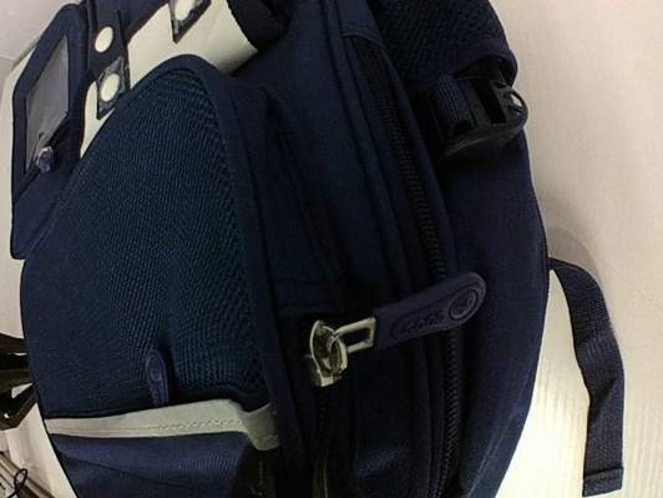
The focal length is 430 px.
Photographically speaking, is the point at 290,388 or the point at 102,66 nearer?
the point at 290,388

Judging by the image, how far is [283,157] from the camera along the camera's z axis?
0.10 meters

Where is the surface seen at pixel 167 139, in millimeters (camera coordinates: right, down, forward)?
(-42, -28, 102)

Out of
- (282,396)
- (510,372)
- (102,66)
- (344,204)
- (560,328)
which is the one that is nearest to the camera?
(282,396)

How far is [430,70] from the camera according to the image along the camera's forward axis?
0.12 m

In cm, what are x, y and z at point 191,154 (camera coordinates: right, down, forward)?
(-3.3, -2.2, 9.6)

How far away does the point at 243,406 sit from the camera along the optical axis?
8.8cm

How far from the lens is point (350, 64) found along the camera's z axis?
10.5cm

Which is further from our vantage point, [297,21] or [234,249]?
[297,21]

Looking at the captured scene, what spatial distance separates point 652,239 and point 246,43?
21.5 cm

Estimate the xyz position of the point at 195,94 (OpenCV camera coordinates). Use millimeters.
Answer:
(-33, -37, 96)

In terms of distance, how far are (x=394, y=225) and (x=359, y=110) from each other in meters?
0.03

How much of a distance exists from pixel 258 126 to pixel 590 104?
0.20 meters

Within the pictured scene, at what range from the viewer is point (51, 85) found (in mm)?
233

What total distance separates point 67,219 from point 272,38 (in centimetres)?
10.6

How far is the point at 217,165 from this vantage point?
0.296 ft

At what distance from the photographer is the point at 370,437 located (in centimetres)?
9.7

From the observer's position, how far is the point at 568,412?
0.662 feet

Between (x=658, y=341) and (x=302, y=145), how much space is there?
0.691ft

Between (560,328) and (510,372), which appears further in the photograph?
(560,328)

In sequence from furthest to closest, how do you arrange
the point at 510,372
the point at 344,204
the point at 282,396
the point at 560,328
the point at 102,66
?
the point at 560,328
the point at 102,66
the point at 510,372
the point at 344,204
the point at 282,396

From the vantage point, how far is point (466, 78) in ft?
0.39

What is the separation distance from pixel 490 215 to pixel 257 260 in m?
0.08
